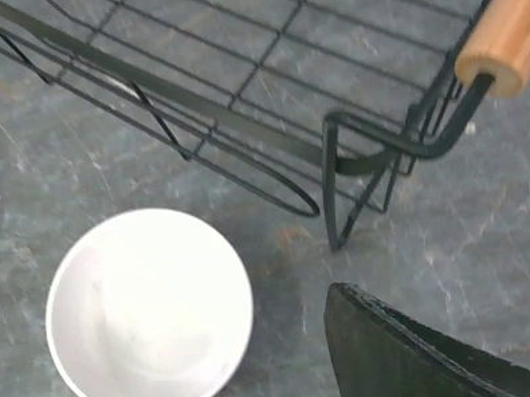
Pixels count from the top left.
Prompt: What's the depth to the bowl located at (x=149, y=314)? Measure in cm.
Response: It's 33.7 centimeters away.

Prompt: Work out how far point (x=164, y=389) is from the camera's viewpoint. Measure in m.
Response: Close to 0.313 meters.

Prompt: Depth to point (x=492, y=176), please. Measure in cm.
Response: Point (x=492, y=176) sits about 35.9 centimeters away.

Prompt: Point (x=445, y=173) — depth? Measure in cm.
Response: 36.2 centimeters.

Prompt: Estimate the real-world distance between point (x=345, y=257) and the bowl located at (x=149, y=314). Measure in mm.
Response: I'd say 120 millimeters.

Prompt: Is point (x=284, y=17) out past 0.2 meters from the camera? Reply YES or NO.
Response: YES

